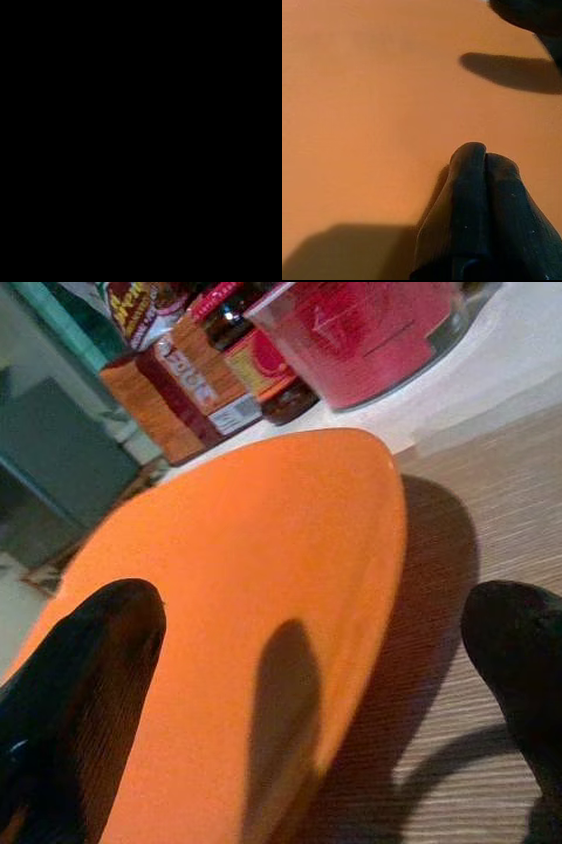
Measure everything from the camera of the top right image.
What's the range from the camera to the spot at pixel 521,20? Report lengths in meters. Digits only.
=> 0.121
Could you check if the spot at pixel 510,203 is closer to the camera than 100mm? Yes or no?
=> Yes
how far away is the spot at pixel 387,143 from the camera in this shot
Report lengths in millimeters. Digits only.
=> 117
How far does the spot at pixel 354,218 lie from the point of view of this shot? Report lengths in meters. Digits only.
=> 0.095
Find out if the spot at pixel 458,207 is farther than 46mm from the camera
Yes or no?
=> Yes
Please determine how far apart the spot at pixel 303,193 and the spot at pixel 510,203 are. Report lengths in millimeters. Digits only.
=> 74
